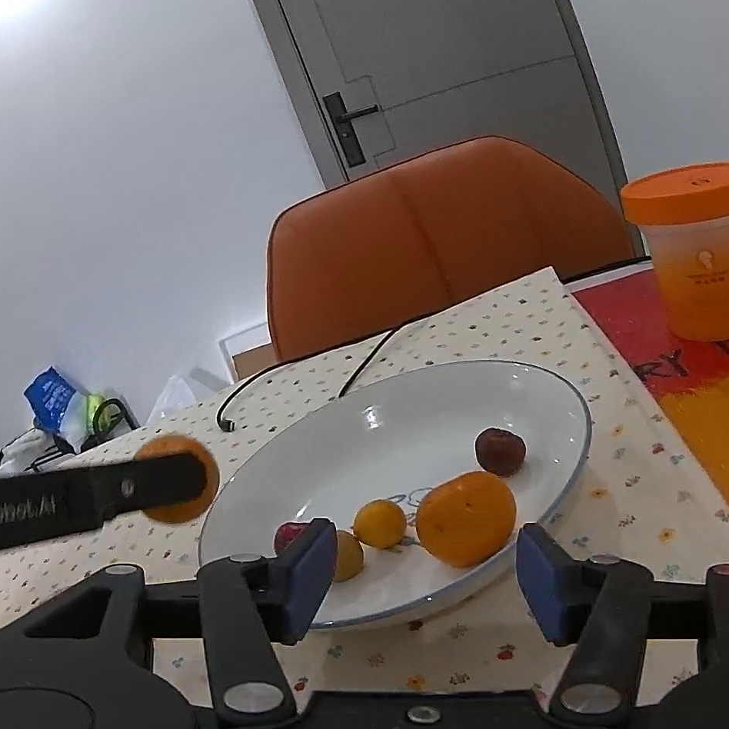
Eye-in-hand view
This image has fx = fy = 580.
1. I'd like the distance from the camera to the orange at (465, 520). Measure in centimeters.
23.6
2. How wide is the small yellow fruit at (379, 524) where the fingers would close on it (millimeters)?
25
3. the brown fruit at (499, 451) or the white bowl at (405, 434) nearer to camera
brown fruit
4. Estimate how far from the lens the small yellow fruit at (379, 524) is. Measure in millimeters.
275
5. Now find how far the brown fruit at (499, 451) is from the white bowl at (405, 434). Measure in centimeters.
8.5
